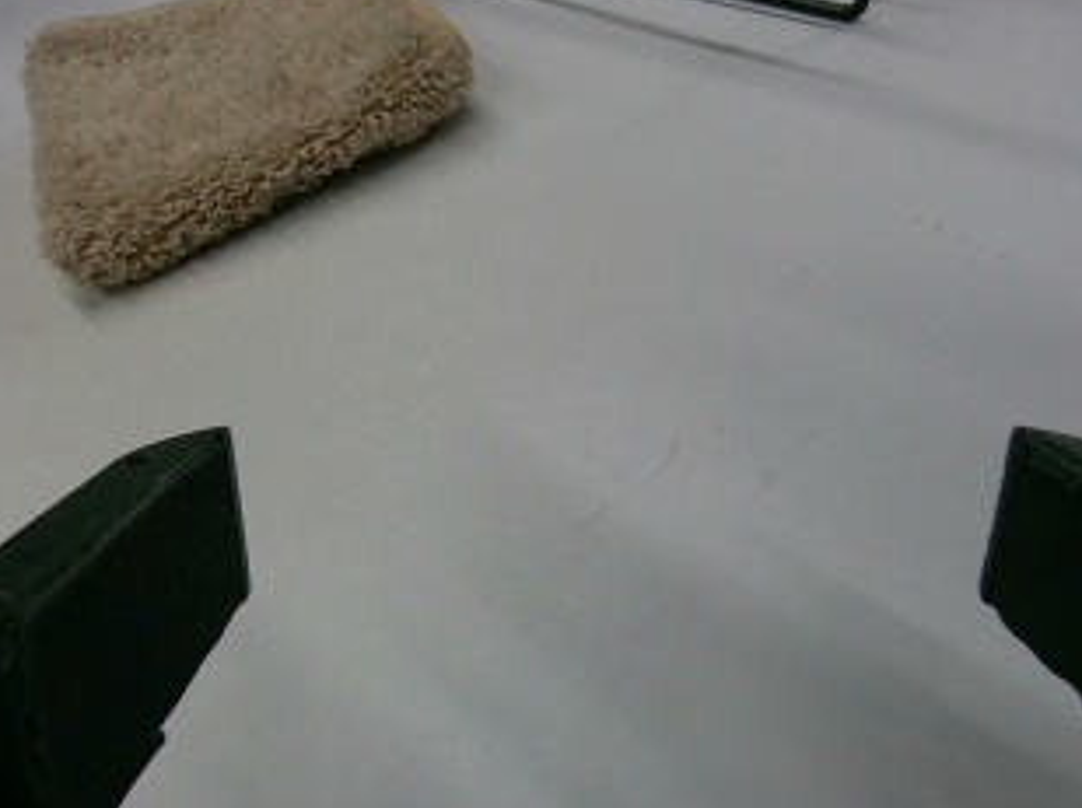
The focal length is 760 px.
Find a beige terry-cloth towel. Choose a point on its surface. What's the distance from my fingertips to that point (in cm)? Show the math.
Where the fingertips would meet: at (601, 442), depth ≈ 11.2 cm
Beige terry-cloth towel: at (215, 96), depth ≈ 23.0 cm
Ahead = object depth - fingertip depth = 23.0 - 11.2 = 11.8 cm
Right of the fingertips ≈ -10.8 cm
Down from the fingertips ≈ -9.8 cm
Distance = sqrt(ahead^2 + right^2 + down^2) = sqrt(11.8^2 + (-10.8)^2 + (-9.8)^2) = 18.8 cm
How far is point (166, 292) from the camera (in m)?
0.207
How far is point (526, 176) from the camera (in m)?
0.207
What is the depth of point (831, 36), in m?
0.218
